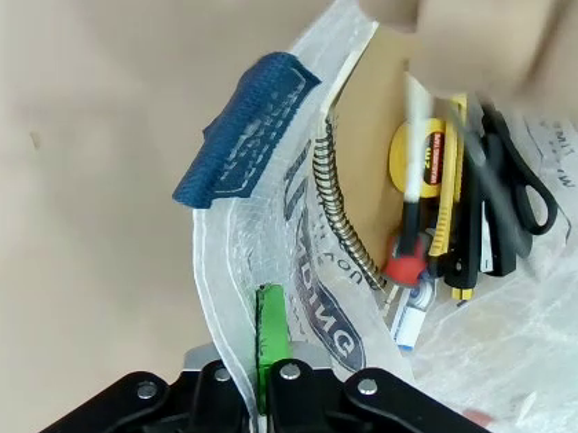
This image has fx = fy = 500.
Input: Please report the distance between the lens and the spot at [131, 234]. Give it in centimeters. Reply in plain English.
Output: Seen from the camera, the spot at [131, 234] lies at a depth of 35.2 centimeters.
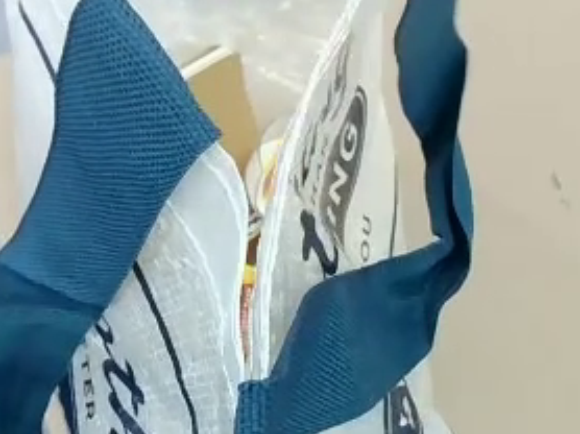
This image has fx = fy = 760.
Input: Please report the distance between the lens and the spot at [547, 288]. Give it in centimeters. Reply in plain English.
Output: Seen from the camera, the spot at [547, 288] lies at a depth of 42.1 centimeters.
